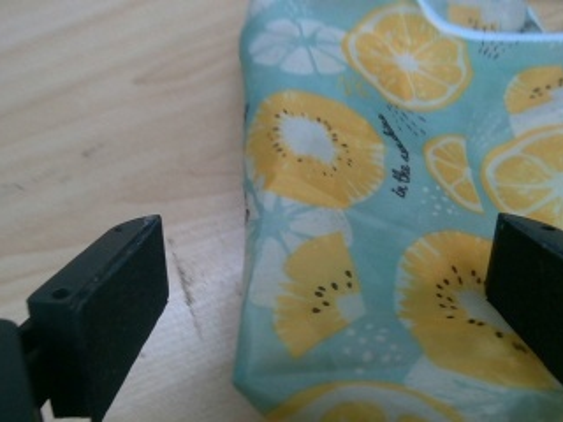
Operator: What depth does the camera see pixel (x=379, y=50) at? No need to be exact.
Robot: That's 15 cm.
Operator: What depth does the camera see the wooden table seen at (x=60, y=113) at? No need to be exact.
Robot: That's 18 cm.
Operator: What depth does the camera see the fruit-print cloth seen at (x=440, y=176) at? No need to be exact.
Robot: That's 12 cm.
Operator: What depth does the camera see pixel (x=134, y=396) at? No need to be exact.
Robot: That's 15 cm.
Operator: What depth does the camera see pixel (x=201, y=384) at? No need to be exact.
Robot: That's 15 cm.
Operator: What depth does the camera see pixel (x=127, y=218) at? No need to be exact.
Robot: That's 17 cm.
